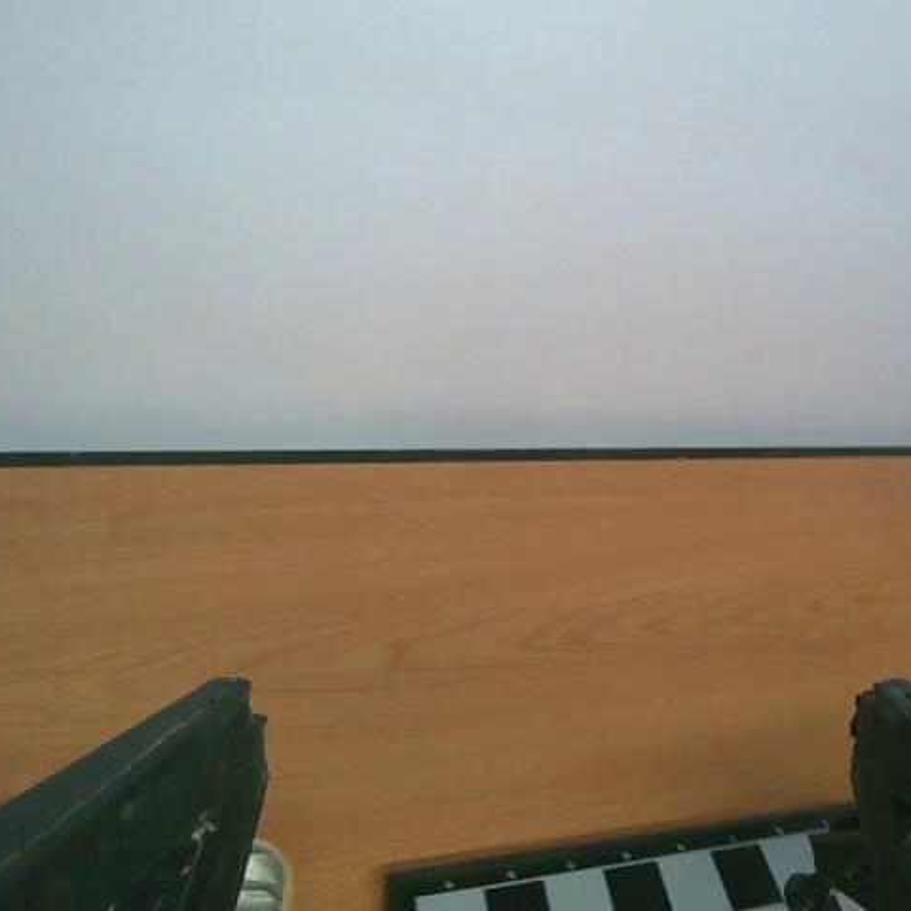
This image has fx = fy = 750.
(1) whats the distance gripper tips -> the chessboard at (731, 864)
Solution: 36.9 centimetres.
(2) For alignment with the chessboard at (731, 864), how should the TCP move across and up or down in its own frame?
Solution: Right by 9.5 centimetres / down by 29.6 centimetres.
